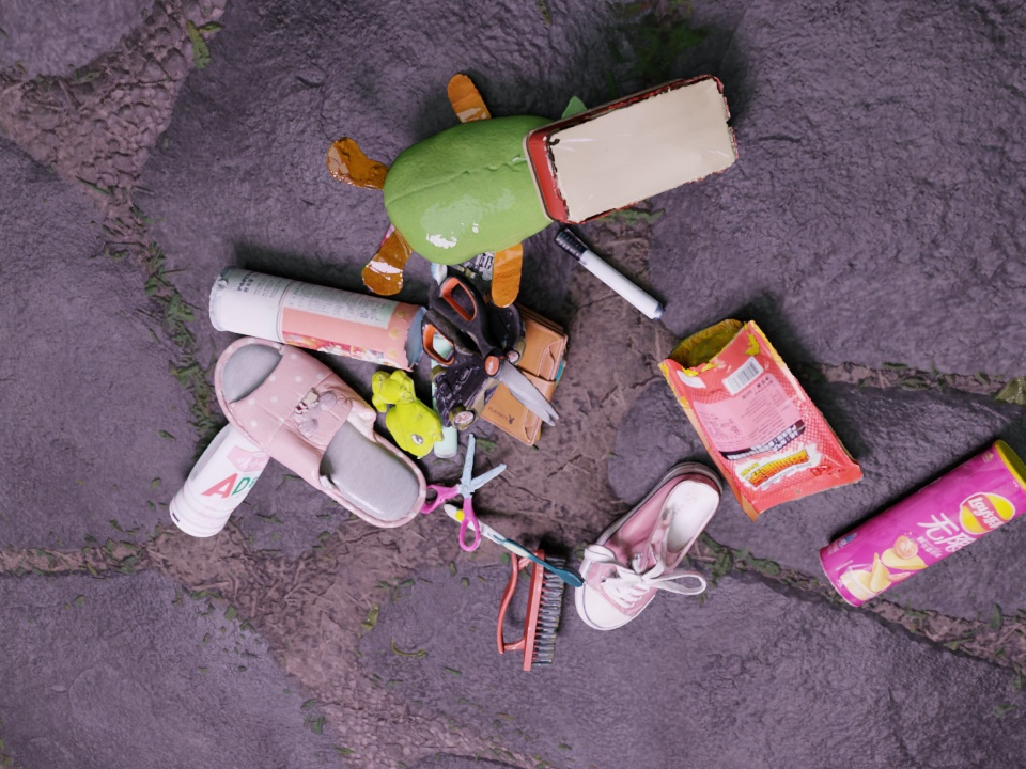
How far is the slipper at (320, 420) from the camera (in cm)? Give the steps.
Edge pixels: (224, 349), (416, 515)
Physical size across the line of sight ≈ 27.6 cm
Apparent size = √((416 − 224)² + (515 − 349)²) = 254 px
Focal length ≈ 980 px
Distance from the camera = focal length × physical size ÷ apparent size = 980 × 27.6 ÷ 254 = 106.5 cm
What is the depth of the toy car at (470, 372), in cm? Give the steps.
Edge pixels: (517, 309), (440, 418)
Physical size across the line of sight ≈ 13.3 cm
Apparent size = √((517 − 440)² + (418 − 309)²) = 133 px
Distance from the camera = focal length × physical size ÷ apparent size = 980 × 13.3 ÷ 133 = 98.0 cm
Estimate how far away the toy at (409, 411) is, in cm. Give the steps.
Edge pixels: (374, 372), (431, 452)
Physical size across the line of sight ≈ 10.6 cm
Apparent size = √((431 − 374)² + (452 − 372)²) = 98 px
Distance from the camera = focal length × physical size ÷ apparent size = 980 × 10.6 ÷ 98 = 106.0 cm
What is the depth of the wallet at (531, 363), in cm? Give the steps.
Edge pixels: (547, 318), (507, 434)
Physical size across the line of sight ≈ 12.6 cm
Apparent size = √((547 − 507)² + (434 − 318)²) = 123 px
Distance from the camera = focal length × physical size ÷ apparent size = 980 × 12.6 ÷ 123 = 100.4 cm
